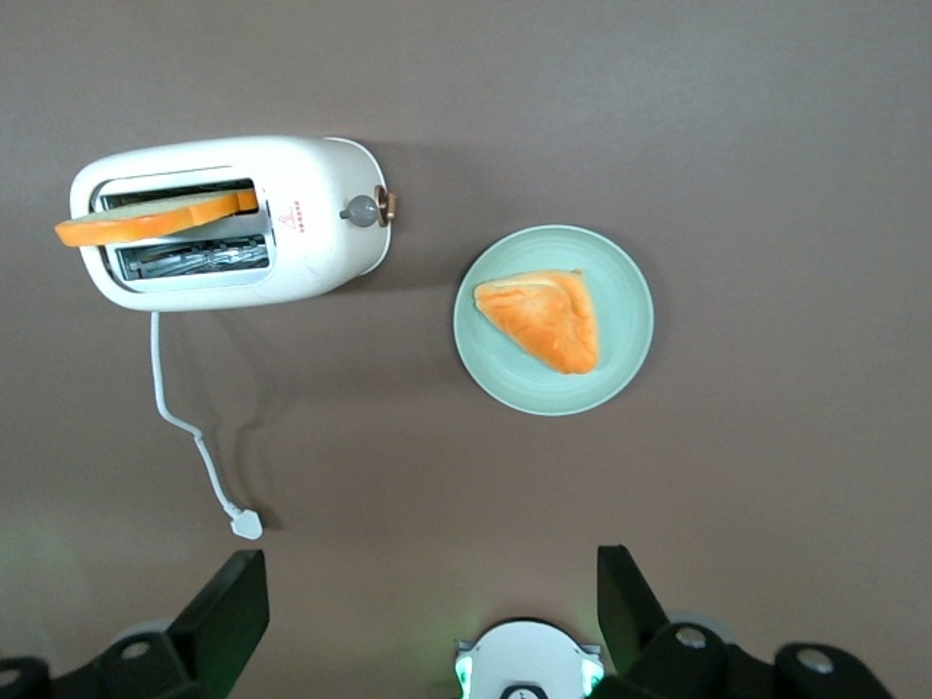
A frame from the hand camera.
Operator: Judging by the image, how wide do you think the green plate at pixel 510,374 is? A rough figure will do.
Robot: Around 8 inches, I'd say.
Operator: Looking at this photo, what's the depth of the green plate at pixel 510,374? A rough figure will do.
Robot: 24 inches from the camera.
